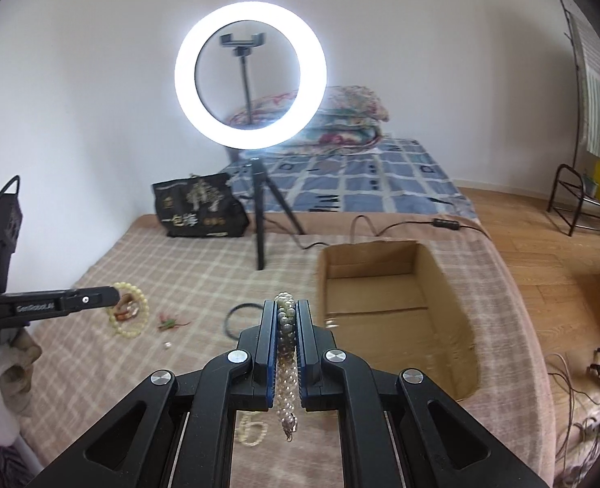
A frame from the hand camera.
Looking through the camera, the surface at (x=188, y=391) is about 6.2 centimetres away.
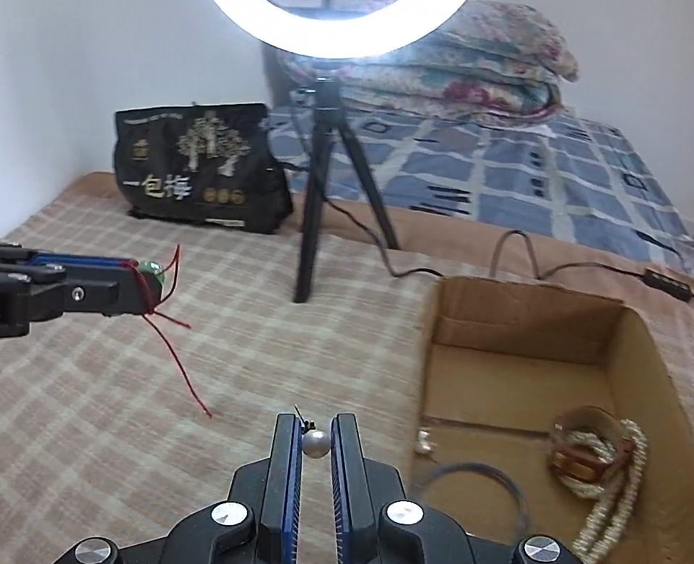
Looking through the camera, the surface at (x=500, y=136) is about 94.6 centimetres away.
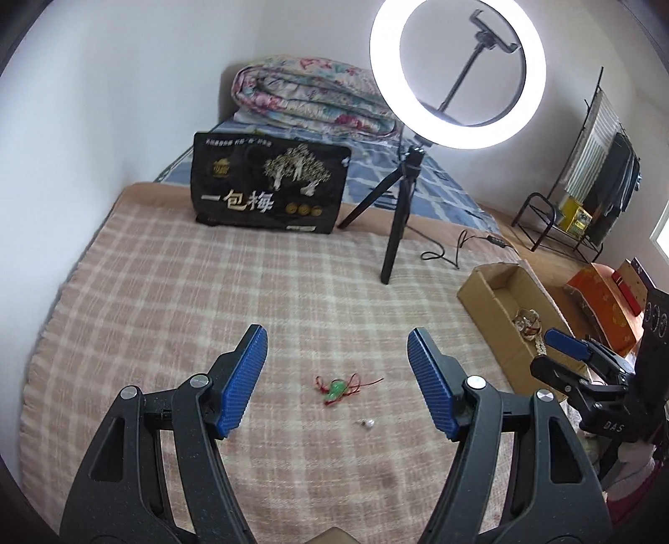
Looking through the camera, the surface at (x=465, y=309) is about 37.6 centimetres away.
